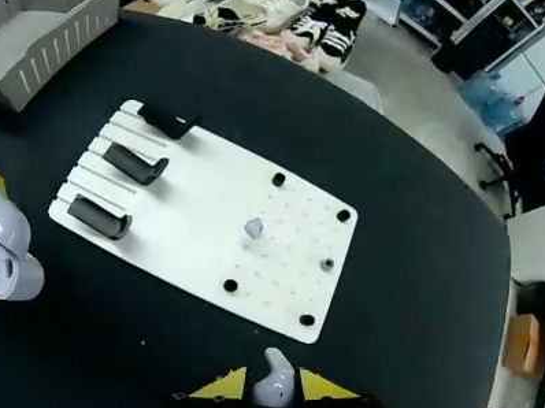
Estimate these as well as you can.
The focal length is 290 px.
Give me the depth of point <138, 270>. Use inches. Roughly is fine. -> 9 inches
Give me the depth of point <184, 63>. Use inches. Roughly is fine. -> 14 inches
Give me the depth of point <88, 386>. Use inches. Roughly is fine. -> 7 inches
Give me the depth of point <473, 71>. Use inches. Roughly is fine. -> 88 inches
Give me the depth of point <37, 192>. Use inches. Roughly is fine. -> 9 inches
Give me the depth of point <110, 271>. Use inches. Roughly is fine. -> 9 inches
